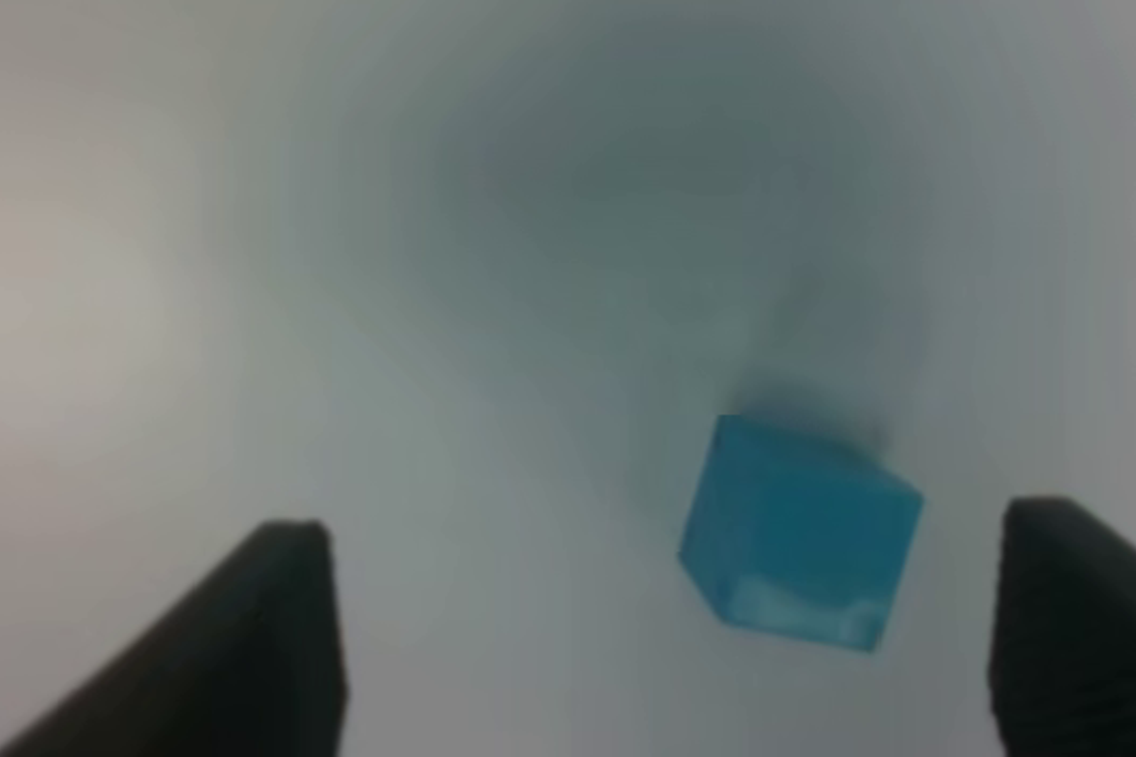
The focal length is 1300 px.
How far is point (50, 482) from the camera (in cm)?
29.0
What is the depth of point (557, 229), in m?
0.310
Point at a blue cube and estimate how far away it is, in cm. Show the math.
Location: (799, 537)
Edge pixels: (694, 506), (902, 568)
Size in the image = √((902 − 694)² + (568 − 506)²) = 217 px
Actual size ≈ 5.1 cm
Depth = focal length × actual size / size in the image = 1300 × 5.1 / 217 = 30.6 cm
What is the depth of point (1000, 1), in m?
0.329
